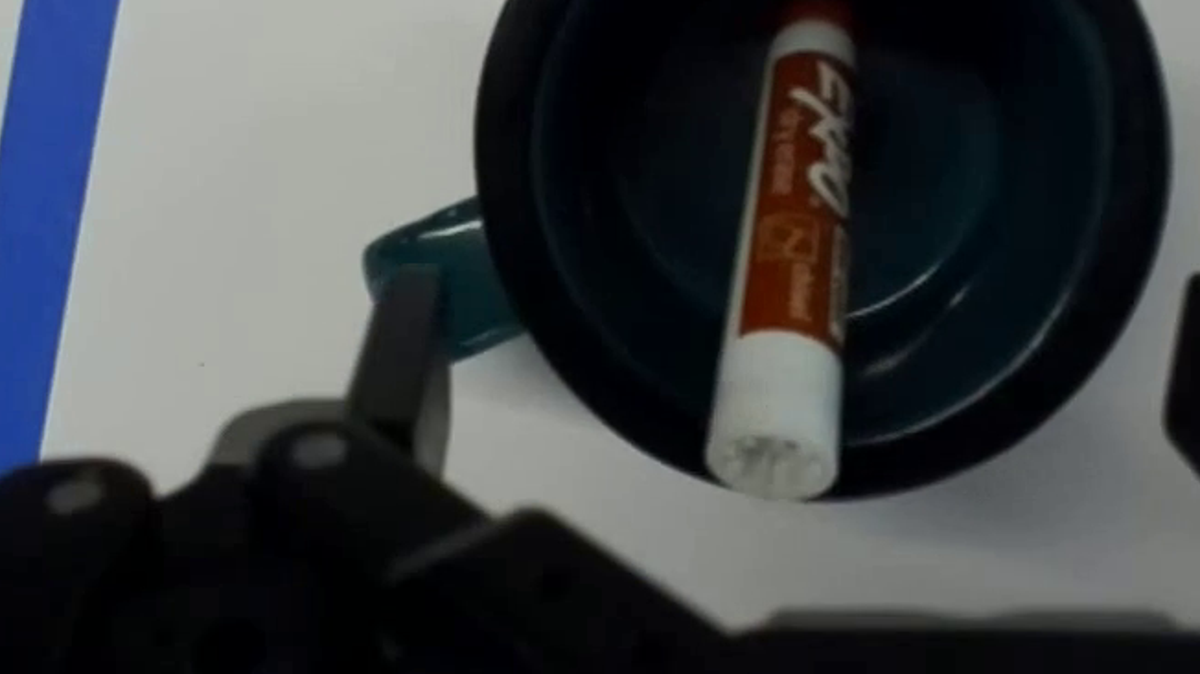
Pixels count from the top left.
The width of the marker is 17 mm.
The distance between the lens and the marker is 208 mm.
